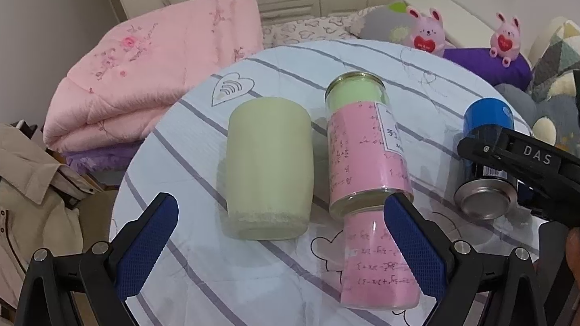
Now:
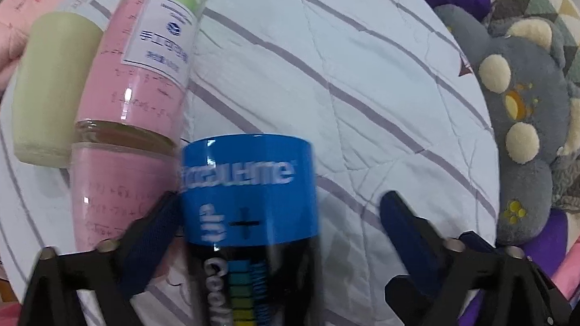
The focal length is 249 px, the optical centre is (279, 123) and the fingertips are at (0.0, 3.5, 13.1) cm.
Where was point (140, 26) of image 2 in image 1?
[384, 125]
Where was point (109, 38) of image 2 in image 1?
[360, 131]
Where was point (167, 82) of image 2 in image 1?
[406, 164]
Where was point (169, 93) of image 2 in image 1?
[408, 171]
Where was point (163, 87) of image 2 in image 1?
[406, 167]
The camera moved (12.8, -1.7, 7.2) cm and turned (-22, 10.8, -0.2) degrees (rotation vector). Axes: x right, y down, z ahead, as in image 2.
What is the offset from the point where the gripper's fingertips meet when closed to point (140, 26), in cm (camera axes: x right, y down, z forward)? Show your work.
Match in image 1: (384, 125)
Lens distortion: too large to triangulate
Estimated depth ≈ 11.7 cm
Right of the camera ≈ -7.8 cm
Down from the camera ≈ -5.4 cm
Offset = (right, down, depth) − fingertips = (-7.8, -5.4, 11.7) − (0.0, 3.5, 13.1) = (-7.8, -8.9, -1.4) cm
If I closed now, would that point be between the fingertips? no
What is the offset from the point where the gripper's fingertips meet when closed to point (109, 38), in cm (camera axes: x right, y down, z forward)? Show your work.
Match in image 1: (360, 131)
Lens distortion: too large to triangulate
Estimated depth ≈ 11.5 cm
Right of the camera ≈ -10.0 cm
Down from the camera ≈ -5.0 cm
Offset = (right, down, depth) − fingertips = (-10.0, -5.0, 11.5) − (0.0, 3.5, 13.1) = (-10.0, -8.5, -1.6) cm
If I closed now, would that point be between the fingertips? no
